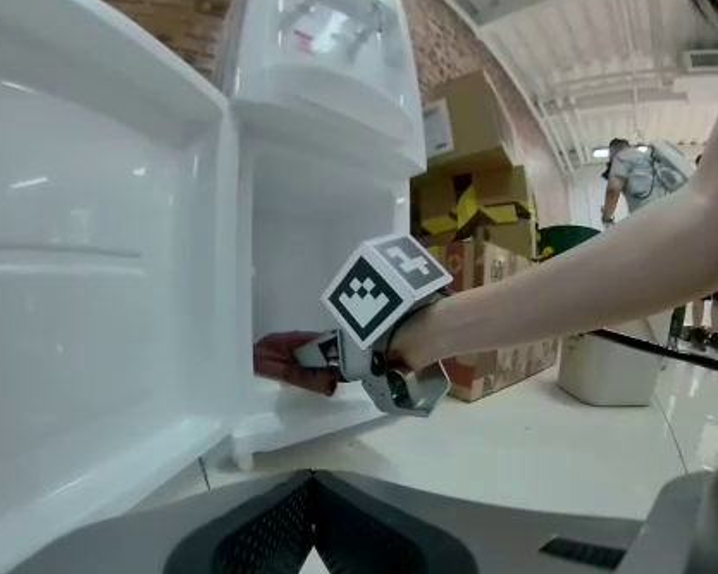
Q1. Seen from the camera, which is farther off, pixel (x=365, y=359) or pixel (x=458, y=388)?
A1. Given pixel (x=365, y=359) and pixel (x=458, y=388), the farther one from the lens is pixel (x=458, y=388).

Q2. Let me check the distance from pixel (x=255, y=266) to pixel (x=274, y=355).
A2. The actual distance between pixel (x=255, y=266) and pixel (x=274, y=355) is close to 7.4 inches.

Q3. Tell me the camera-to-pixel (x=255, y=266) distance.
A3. The depth of pixel (x=255, y=266) is 17.2 inches.

